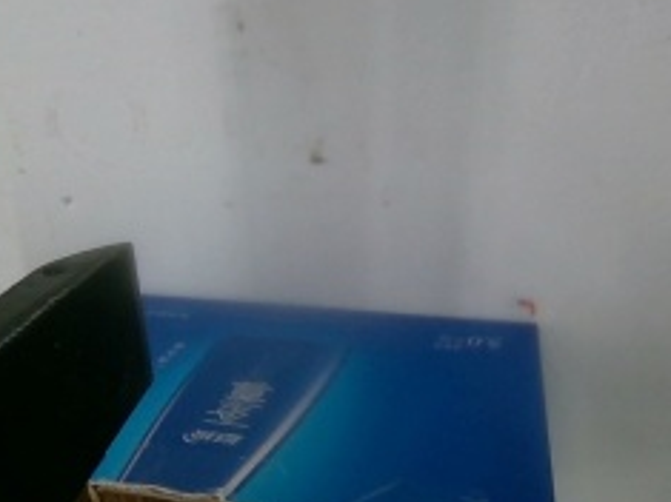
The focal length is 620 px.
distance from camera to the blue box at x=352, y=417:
246 millimetres
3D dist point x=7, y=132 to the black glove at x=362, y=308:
no black glove in this image
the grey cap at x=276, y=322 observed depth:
not in the image
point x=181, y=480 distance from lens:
214 millimetres
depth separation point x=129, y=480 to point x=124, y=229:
154 millimetres
